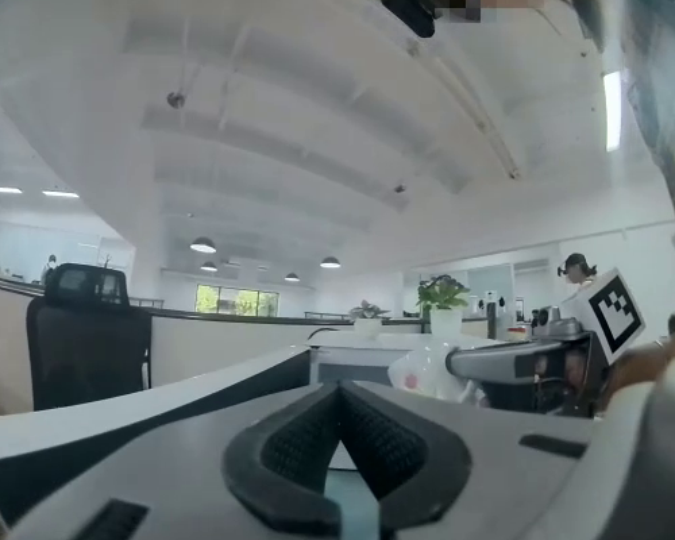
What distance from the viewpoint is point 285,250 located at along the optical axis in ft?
19.54

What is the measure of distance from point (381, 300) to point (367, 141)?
3.54 metres

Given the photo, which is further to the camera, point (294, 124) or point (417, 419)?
point (294, 124)

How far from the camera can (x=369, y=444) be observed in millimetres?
72

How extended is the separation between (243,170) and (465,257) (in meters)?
4.42

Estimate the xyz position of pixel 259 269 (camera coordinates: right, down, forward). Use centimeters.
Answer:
(-228.6, -2.6, 576.7)

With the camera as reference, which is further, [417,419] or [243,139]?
[243,139]

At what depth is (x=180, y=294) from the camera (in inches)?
185.13

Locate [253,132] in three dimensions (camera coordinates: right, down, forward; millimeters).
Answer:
(-1307, -2151, 2709)

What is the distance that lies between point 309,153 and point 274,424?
375.4 cm

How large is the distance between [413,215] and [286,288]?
3.98m

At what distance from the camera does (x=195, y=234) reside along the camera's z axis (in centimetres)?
477.4

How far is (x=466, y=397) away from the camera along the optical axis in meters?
0.17

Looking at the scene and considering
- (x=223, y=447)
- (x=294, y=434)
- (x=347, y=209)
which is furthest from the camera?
(x=347, y=209)

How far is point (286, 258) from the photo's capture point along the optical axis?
594.6cm

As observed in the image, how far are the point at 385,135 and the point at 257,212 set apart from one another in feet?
10.73

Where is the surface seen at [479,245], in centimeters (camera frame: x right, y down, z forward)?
(257.1, -46.4, 324.2)

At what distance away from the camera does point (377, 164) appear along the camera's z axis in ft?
10.87

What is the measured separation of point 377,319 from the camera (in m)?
0.43

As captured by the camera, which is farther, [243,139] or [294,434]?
[243,139]

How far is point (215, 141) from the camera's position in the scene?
264.1 cm

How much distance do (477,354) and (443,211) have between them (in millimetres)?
4351

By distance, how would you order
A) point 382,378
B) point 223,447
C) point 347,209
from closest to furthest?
point 223,447
point 382,378
point 347,209
